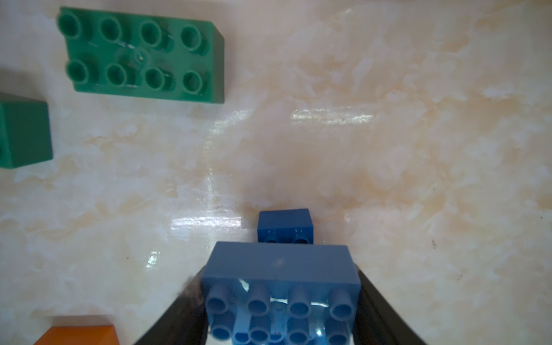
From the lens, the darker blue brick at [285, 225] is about 10.7 cm away.
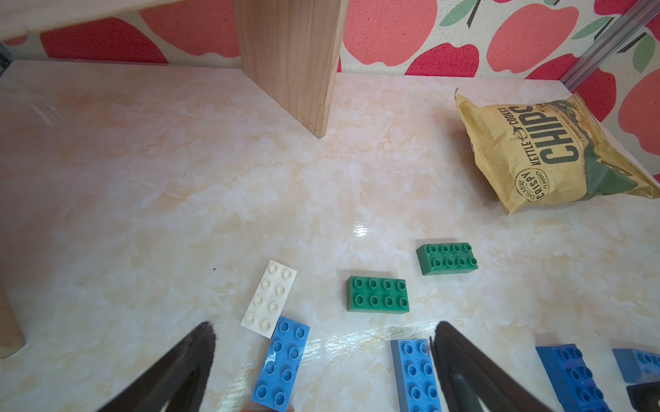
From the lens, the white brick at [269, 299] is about 23.0 cm away.
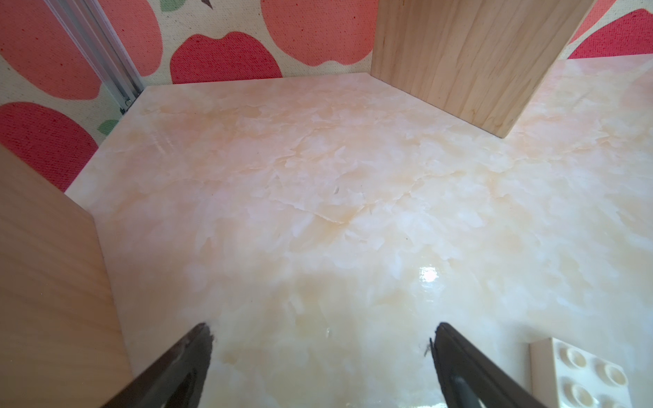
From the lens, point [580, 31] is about 38.1 cm away.
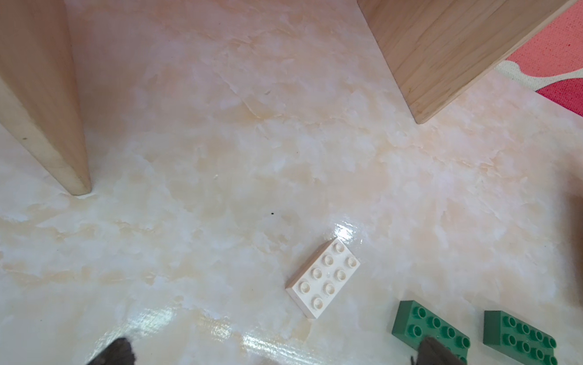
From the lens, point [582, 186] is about 45.3 cm away.
